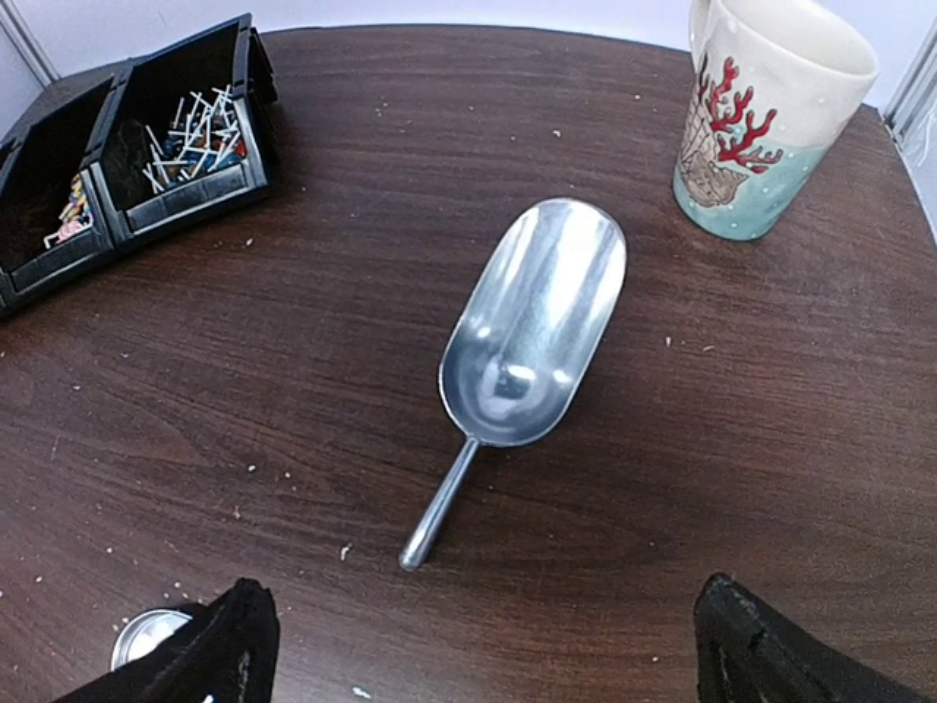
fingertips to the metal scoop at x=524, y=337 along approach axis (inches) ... 5.6
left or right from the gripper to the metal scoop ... right
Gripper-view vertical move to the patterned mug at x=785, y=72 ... up
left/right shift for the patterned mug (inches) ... 5.3 to the right
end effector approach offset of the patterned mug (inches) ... 5.4
